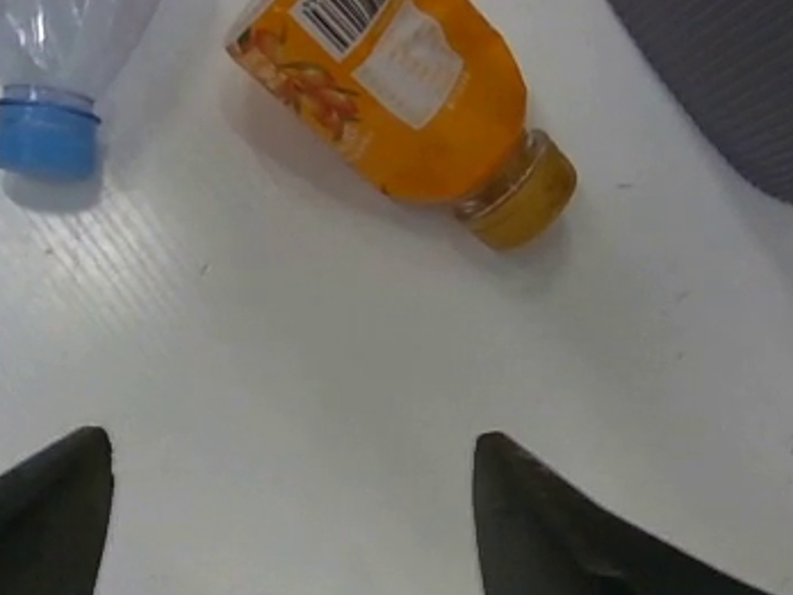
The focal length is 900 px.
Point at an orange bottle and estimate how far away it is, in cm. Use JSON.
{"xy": [361, 33], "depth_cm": 24.9}
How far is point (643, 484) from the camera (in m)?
0.327
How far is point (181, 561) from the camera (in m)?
0.293
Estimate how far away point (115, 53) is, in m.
0.282
